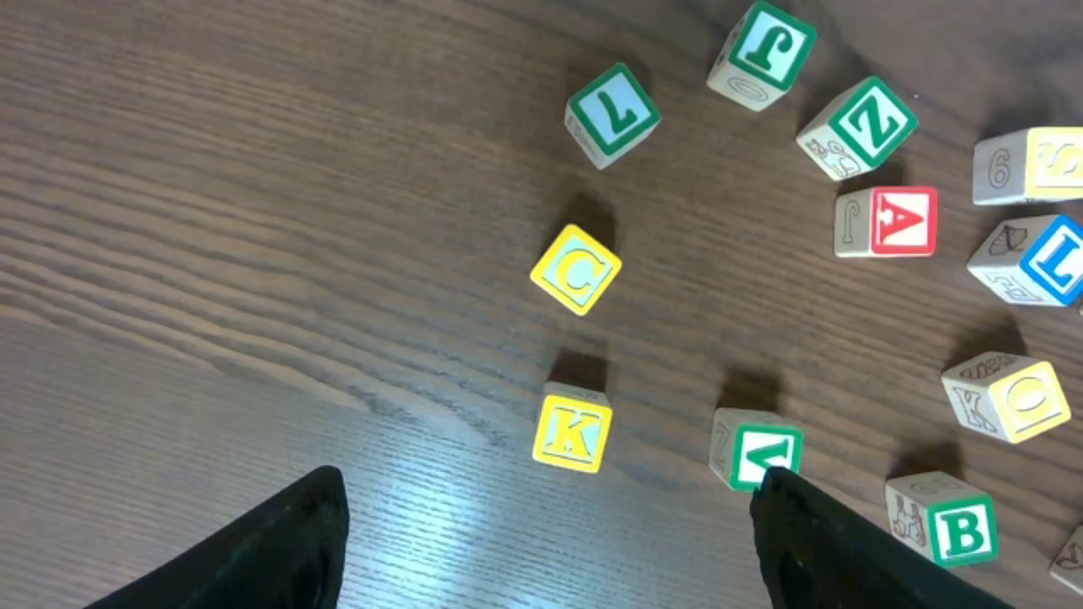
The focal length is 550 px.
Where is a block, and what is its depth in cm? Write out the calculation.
Location: (772, 39)
Edge pixels: (728, 40), (795, 75)
Size in pixels = √((795 - 728)² + (75 - 40)²) = 76 px
Real size ≈ 3.3 cm
Depth = focal length · real size / size in pixels = 550 · 3.3 / 76 = 23.9 cm
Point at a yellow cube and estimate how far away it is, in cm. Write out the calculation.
Location: (577, 269)
Edge pixels: (548, 249), (604, 290)
Size in pixels = √((604 - 548)² + (290 - 249)²) = 69 px
Real size ≈ 3.0 cm
Depth = focal length · real size / size in pixels = 550 · 3.0 / 69 = 23.9 cm
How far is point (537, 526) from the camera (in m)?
0.27
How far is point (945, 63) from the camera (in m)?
0.27
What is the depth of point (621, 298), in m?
0.27
